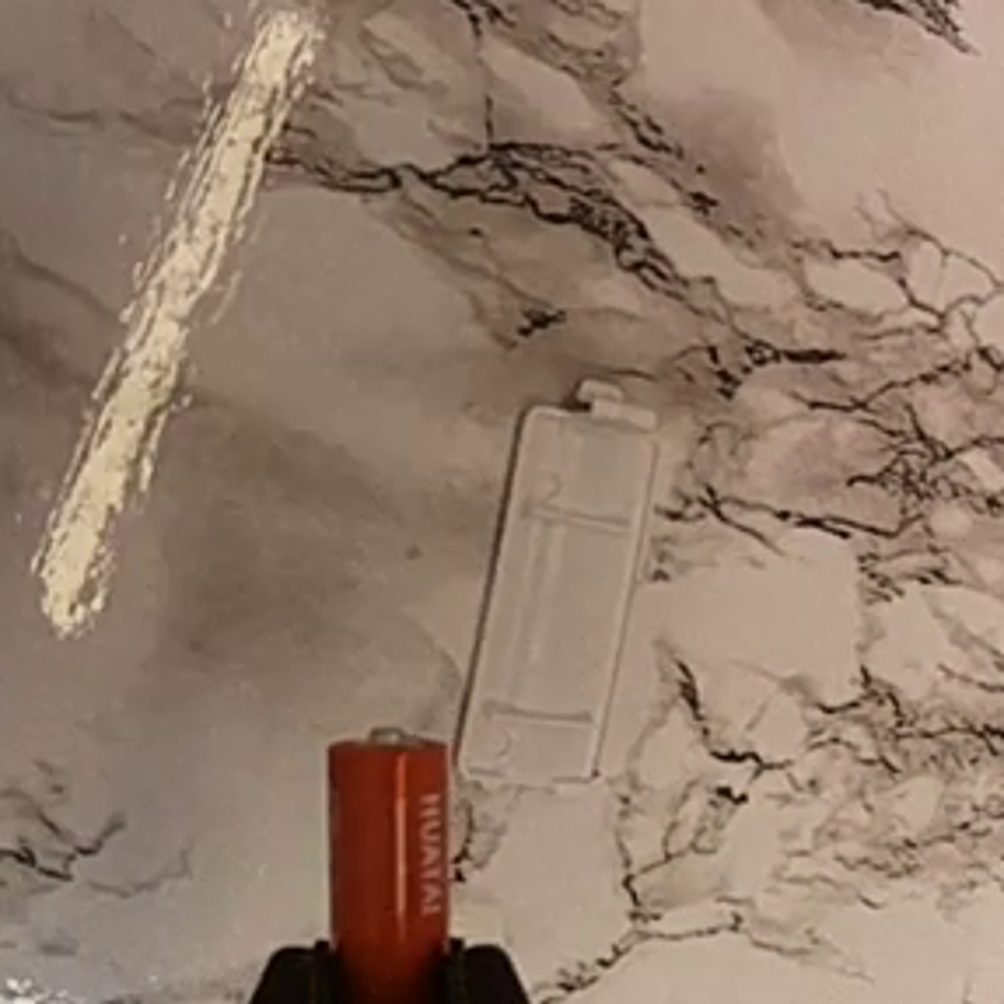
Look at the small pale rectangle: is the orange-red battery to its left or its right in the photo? left
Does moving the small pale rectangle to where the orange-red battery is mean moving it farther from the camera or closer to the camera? closer
